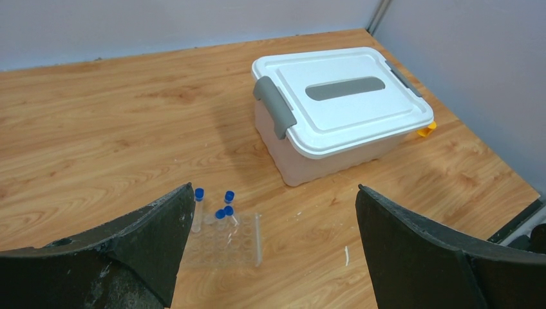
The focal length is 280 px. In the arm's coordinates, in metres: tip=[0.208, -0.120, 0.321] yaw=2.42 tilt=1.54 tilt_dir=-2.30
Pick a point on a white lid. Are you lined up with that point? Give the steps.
White lid: pixel (344, 121)
Spot straight below the gripper: (230, 298)
Error right in the image ~ 0.139 m
Error up in the image ~ 0.226 m
Image right, in the arm's axes = (cos(yaw), sin(yaw)) = (cos(2.42), sin(2.42)) = (-0.751, 0.661)
Image up, in the arm's axes = (-sin(yaw), cos(yaw)) = (-0.661, -0.751)
Move = error right * image right + error up * image up = 0.139 * (-0.751, 0.661) + 0.226 * (-0.661, -0.751) = (-0.254, -0.078) m
Target = tip + move = (0.208, -0.120) + (-0.254, -0.078) = (-0.046, -0.198) m
Length of the move = sqrt((-0.254)**2 + (-0.078)**2) = 0.266 m
Lined up (within 0.02 m)? 0.266 >= 0.02, so no
